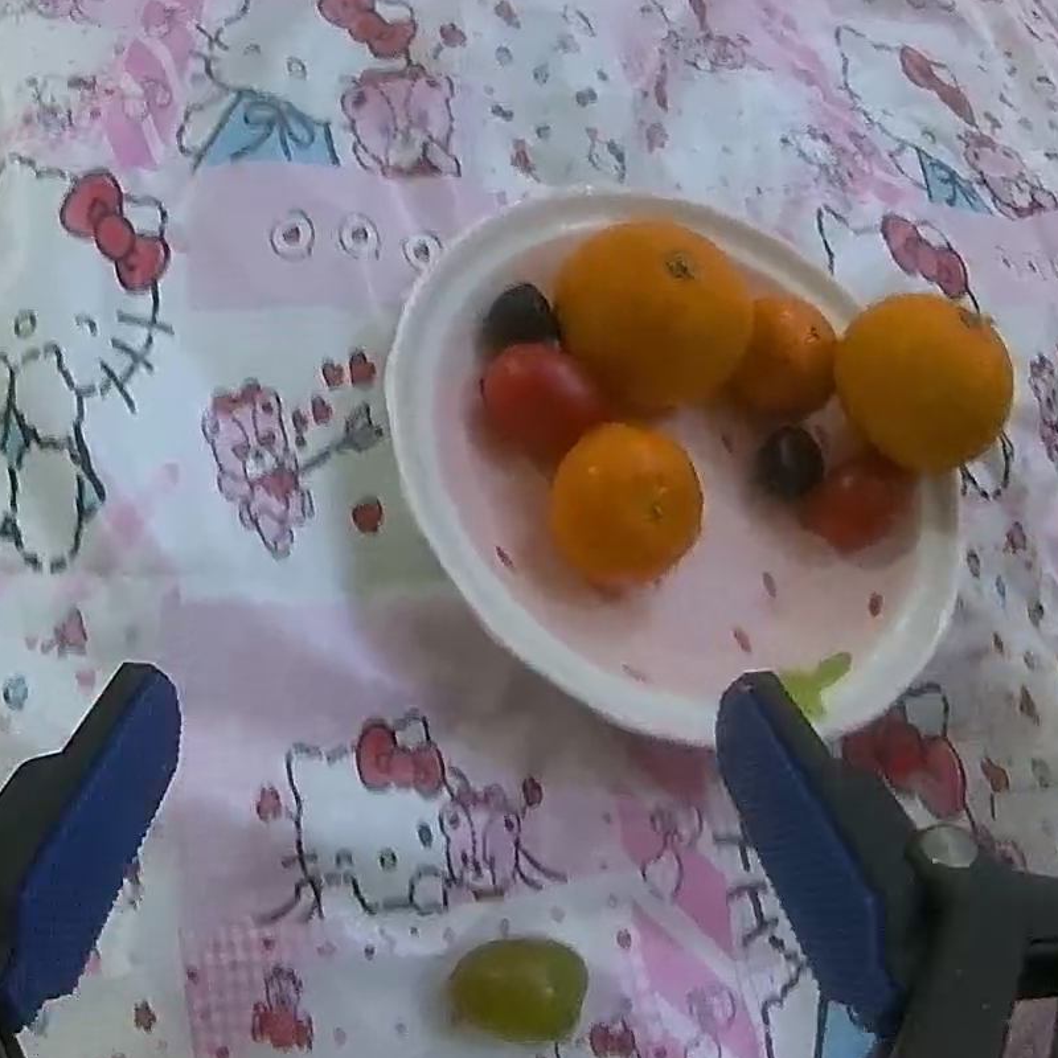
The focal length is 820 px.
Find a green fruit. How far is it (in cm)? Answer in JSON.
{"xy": [517, 991], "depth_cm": 16.0}
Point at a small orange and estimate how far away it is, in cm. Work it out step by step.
Pixel: (627, 501)
Opposite edges: (567, 562), (681, 448)
Size in the image = √((681 - 567)² + (562 - 448)²) = 161 px
Real size ≈ 4.4 cm
Depth = focal length × real size / size in the image = 820 × 4.4 / 161 = 22.4 cm
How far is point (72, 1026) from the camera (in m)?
0.144
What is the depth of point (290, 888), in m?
0.175
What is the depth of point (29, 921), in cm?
6.2
